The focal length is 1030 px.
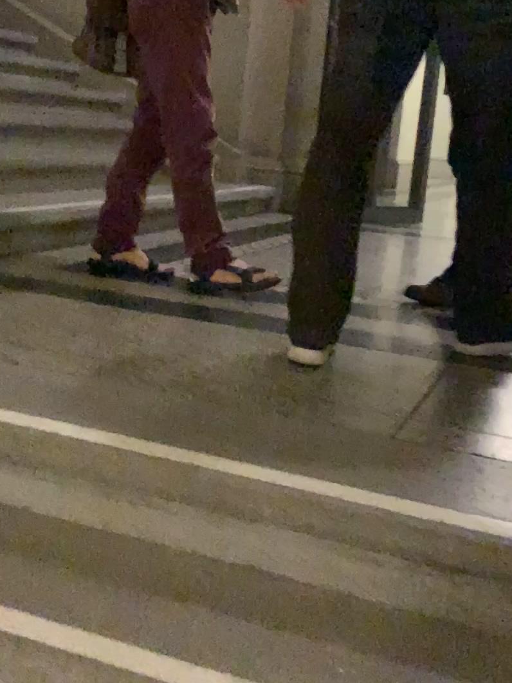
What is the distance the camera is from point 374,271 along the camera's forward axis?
3271 millimetres

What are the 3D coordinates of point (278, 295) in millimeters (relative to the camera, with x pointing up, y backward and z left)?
(133, -2979, -64)

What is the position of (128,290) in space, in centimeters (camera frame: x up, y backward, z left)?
(14, -293, 36)

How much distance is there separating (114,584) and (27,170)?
284 cm

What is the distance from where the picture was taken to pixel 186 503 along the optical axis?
1.61m

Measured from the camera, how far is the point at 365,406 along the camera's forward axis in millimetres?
1997

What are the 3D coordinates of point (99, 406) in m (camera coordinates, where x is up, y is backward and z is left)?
(-0.11, -1.81, 0.27)

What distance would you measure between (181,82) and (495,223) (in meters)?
1.08

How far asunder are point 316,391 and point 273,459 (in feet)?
1.48

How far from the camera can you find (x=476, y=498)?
1560 millimetres

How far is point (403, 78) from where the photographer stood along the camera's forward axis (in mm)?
2327

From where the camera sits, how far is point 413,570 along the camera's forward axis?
5.02 feet

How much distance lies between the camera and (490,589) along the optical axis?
149 cm

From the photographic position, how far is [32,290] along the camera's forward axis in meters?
2.79

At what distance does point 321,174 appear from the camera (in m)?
2.32
